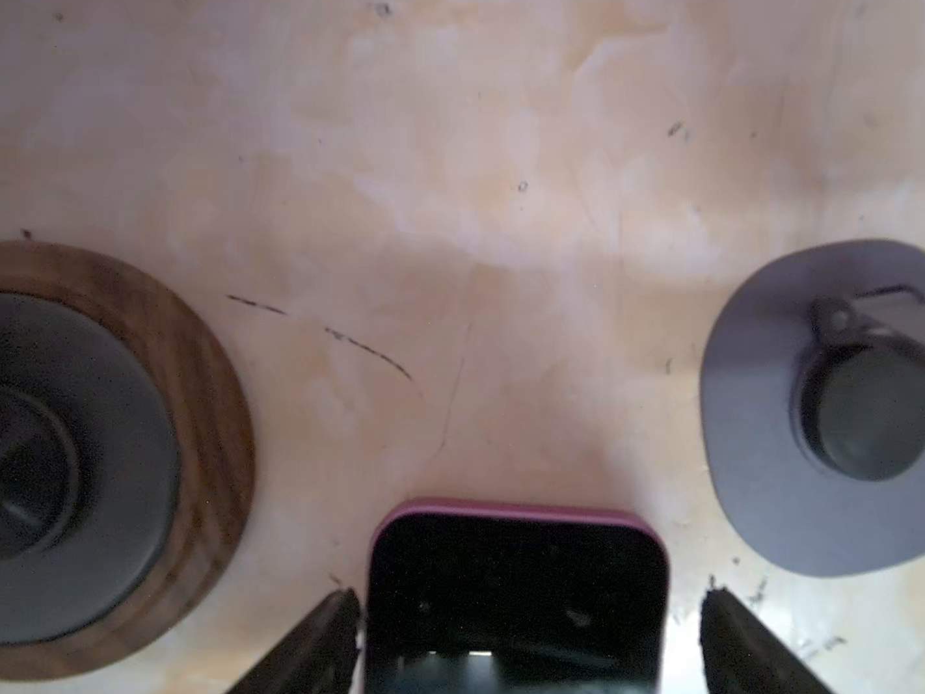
> lateral offset of the phone from the gripper fingers in cm?
Left: 0.2 centimeters.
> What distance along the pointing axis separates the jaws from the phone in cm?
0.8 centimeters.
